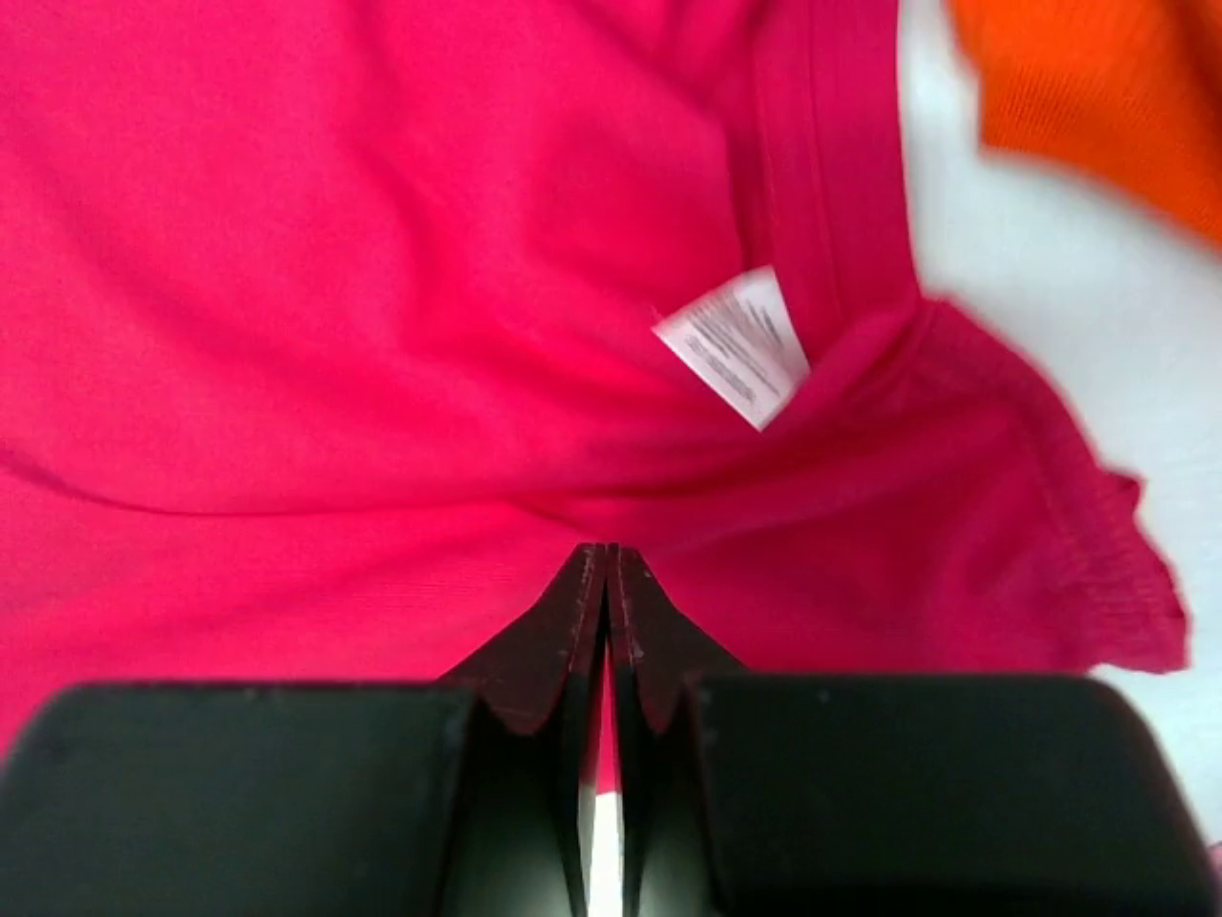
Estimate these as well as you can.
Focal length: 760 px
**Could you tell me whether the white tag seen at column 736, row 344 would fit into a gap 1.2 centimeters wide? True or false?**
False

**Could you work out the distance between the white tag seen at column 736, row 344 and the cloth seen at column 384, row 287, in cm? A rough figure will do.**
The distance is about 8 centimeters.

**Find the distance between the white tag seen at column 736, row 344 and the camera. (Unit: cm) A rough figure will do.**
I'd say 16 centimeters.

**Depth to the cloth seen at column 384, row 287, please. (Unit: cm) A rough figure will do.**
Estimated at 17 centimeters.

